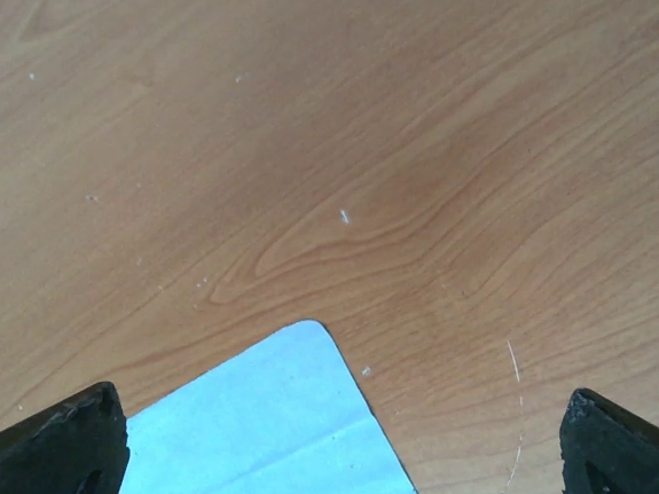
What's the length of the vector from the spot at pixel 496,195 to the spot at pixel 382,273? I need it in m. Reply in plain English.
Looks like 0.058 m.
What depth would a depth sensor at the camera report for the spot at pixel 646,0? I need it in m. Reply in plain English.
Close to 0.177 m.
How far from the spot at pixel 590,179 is the spot at pixel 646,0? I need it in m. Reply in plain English.
About 0.076 m.
camera to the spot at pixel 281,370 distance pls
I need it in m. Reply in plain English.
Maybe 0.204 m.
Is the spot at pixel 282,112 at a shallower depth than the spot at pixel 590,179? Yes or no?
No.
Distance, the spot at pixel 282,112 to the spot at pixel 208,102? I need it in m. Reply in plain English.
Around 0.041 m.
For this image, determine the depth of the spot at pixel 496,195. I need it in m. Reply in plain English.
Roughly 0.187 m.
Pick the farther one: the spot at pixel 208,102 or the spot at pixel 382,273. Reply in plain English.
My answer is the spot at pixel 208,102.
